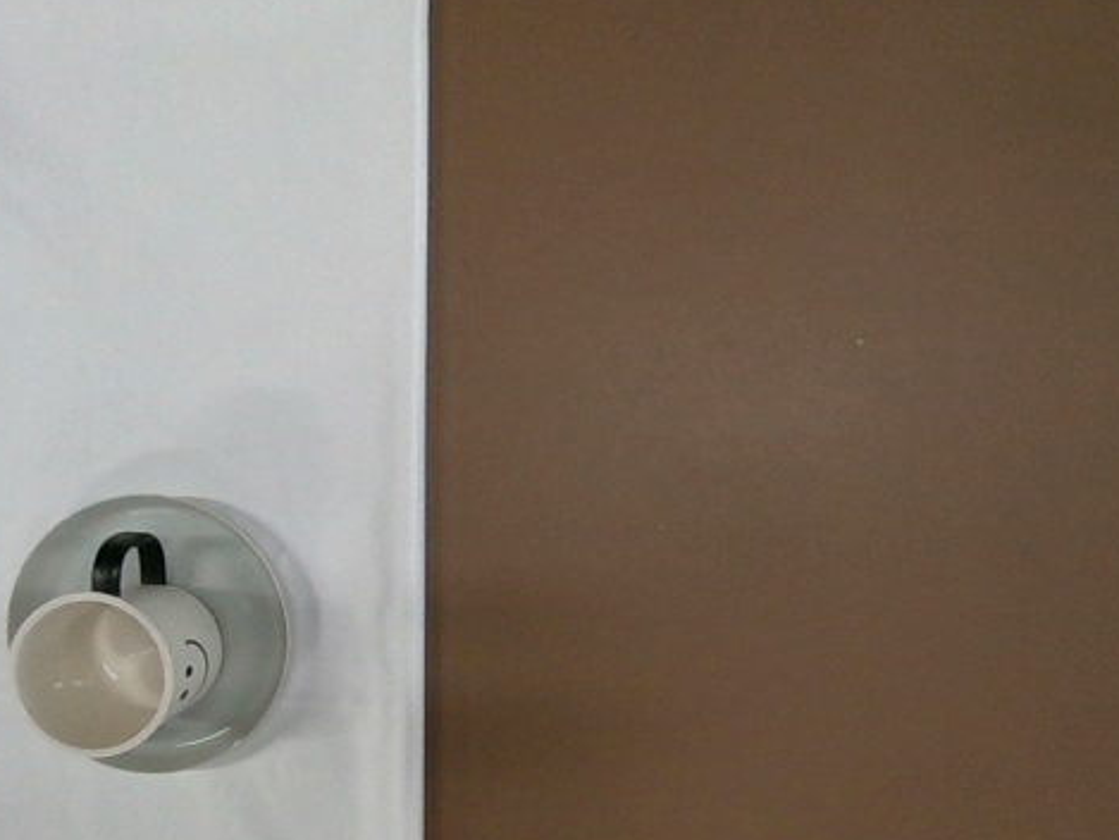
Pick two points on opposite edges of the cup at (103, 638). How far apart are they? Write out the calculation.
True size ≈ 9.4 cm
Edge pixels: (62, 597), (177, 712)
Apparent size = sqrt((177 - 62)^2 + (712 - 597)^2) = 163 px
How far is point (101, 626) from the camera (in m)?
0.59
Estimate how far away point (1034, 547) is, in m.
0.61
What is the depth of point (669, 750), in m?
0.62
